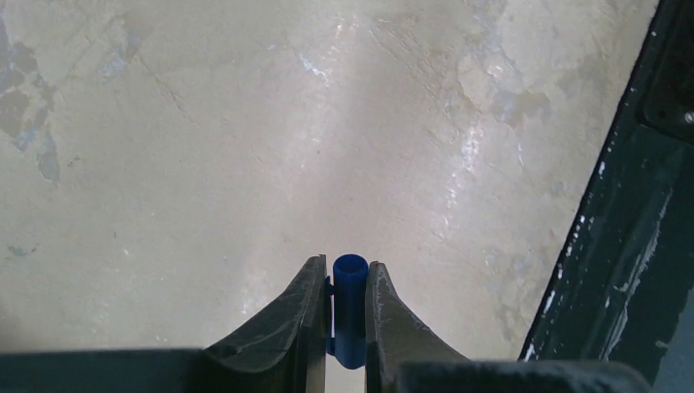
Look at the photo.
Question: From the spot at pixel (x=305, y=374), how far is the short blue cap at pixel (x=349, y=304)? Answer in a sentence.
Answer: The vector from the spot at pixel (x=305, y=374) to the short blue cap at pixel (x=349, y=304) has a length of 2 inches.

Question: Camera-to-spot at pixel (x=386, y=174) range? Answer in a sentence.
Answer: The distance from the camera to the spot at pixel (x=386, y=174) is 12 inches.

Question: How much distance separates the camera from the dark rail at pixel (x=623, y=245)? Answer in a sentence.
Answer: The distance from the camera to the dark rail at pixel (x=623, y=245) is 12 inches.

Question: Based on this photo, what's the distance between the dark rail at pixel (x=623, y=245) and the spot at pixel (x=42, y=9)? Answer in a sentence.
Answer: The direct distance between the dark rail at pixel (x=623, y=245) and the spot at pixel (x=42, y=9) works out to 18 inches.

Question: Find the depth of the short blue cap at pixel (x=349, y=304). Answer in a sentence.
Answer: The distance from the camera to the short blue cap at pixel (x=349, y=304) is 5 inches.

Question: Looking at this photo, what's the depth of the spot at pixel (x=325, y=213)? Answer in a sentence.
Answer: The spot at pixel (x=325, y=213) lies at roughly 12 inches from the camera.

Question: which one is more distant the spot at pixel (x=627, y=266) or the spot at pixel (x=235, y=356)
Answer in a sentence.
Answer: Depth comparison of the spot at pixel (x=627, y=266) and the spot at pixel (x=235, y=356): the farther is the spot at pixel (x=627, y=266).

Question: Would you say the spot at pixel (x=307, y=60) or the spot at pixel (x=305, y=374) is farther from the camera? Answer in a sentence.
Answer: For the spot at pixel (x=307, y=60) versus the spot at pixel (x=305, y=374), the deeper object is the spot at pixel (x=307, y=60).

